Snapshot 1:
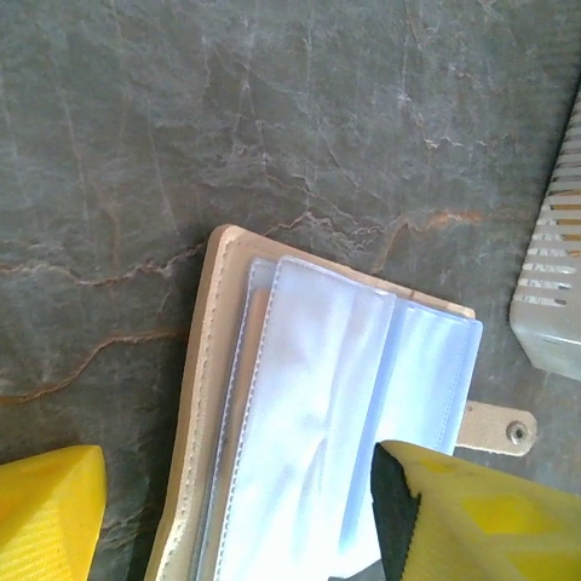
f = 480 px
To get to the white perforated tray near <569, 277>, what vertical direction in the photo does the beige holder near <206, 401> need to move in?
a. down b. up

b

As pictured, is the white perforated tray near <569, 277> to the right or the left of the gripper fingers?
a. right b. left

a

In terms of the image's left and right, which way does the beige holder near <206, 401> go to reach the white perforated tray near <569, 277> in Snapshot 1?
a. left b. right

b

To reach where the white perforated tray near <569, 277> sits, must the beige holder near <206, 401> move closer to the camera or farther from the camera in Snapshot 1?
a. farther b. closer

a

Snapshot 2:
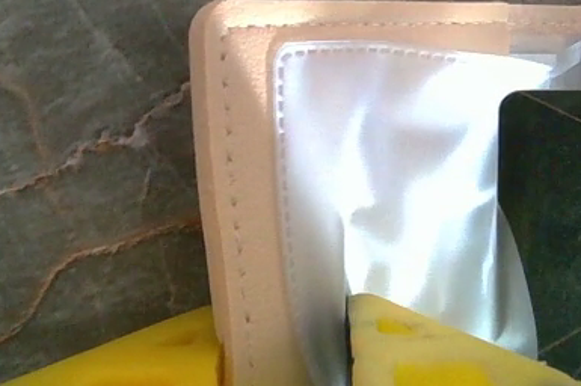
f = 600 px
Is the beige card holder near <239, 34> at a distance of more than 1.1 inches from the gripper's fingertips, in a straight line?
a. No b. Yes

b

